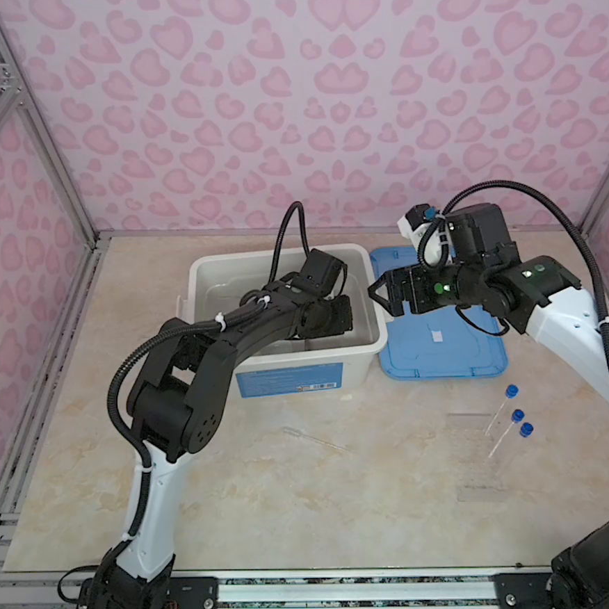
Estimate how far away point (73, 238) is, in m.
1.22
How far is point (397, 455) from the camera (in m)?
0.90
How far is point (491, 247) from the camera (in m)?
0.61
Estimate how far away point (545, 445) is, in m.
0.90
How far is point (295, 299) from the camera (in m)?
0.74
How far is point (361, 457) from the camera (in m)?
0.89
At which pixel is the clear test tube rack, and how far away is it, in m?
(500, 438), 0.832 m
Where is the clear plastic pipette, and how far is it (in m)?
(288, 429), 0.924 m
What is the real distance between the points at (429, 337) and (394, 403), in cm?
16.4
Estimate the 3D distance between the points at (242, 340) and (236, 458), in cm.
36.5
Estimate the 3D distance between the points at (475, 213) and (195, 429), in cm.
39.8
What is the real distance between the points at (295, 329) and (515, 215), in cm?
74.5
